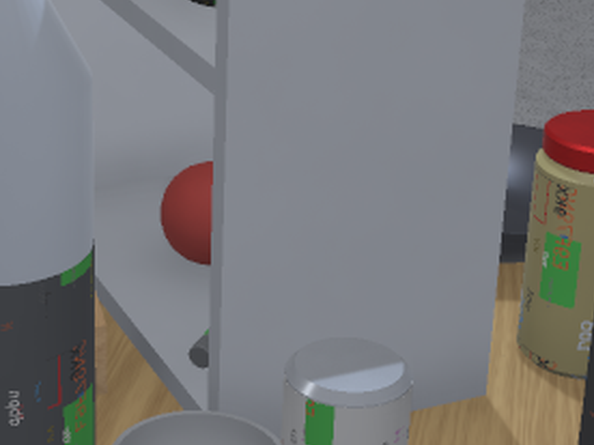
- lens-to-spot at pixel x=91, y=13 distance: 1.07 metres
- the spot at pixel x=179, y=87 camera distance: 1.12 metres
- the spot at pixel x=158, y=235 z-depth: 1.06 metres
